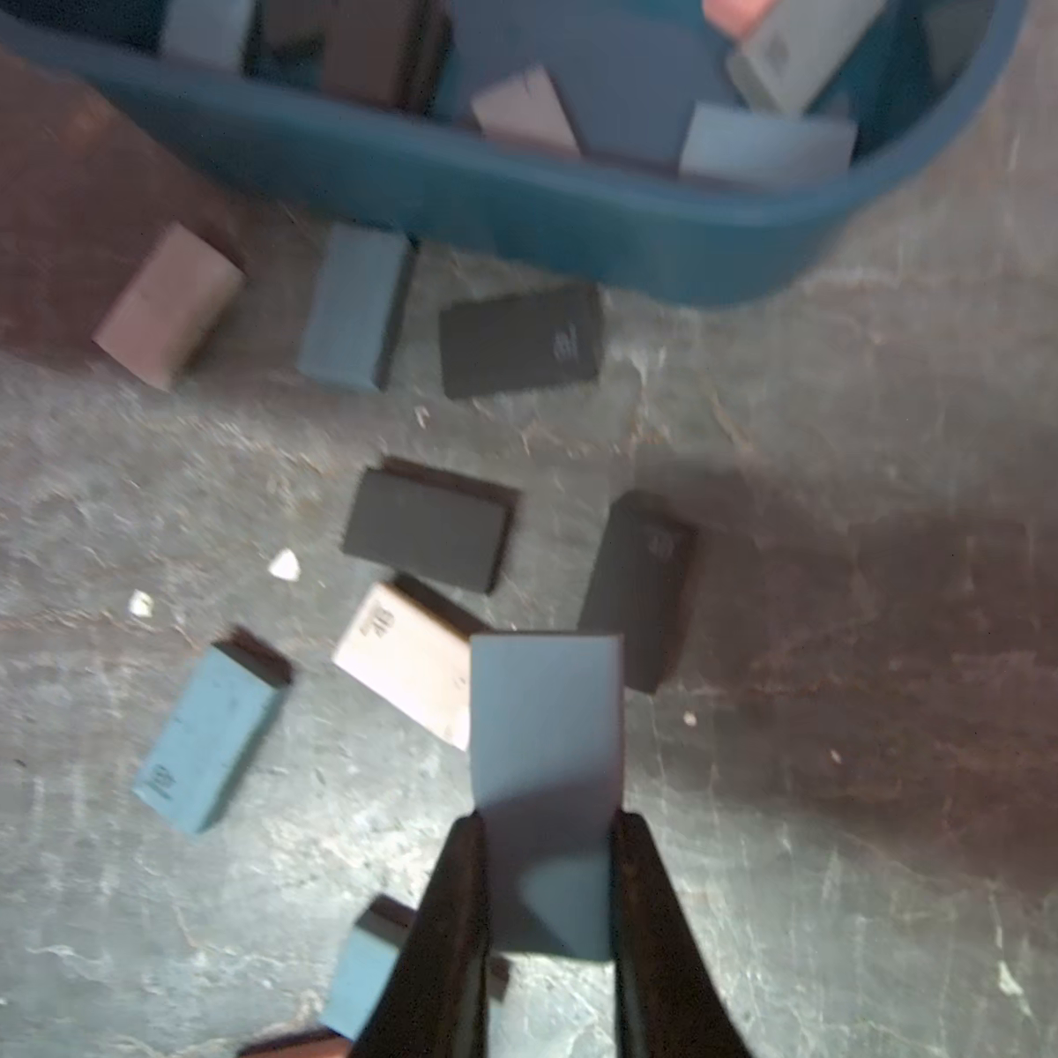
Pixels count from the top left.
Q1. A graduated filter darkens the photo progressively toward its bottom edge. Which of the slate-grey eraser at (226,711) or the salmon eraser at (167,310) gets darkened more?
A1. the slate-grey eraser

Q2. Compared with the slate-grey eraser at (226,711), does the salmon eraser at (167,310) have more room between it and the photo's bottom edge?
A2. yes

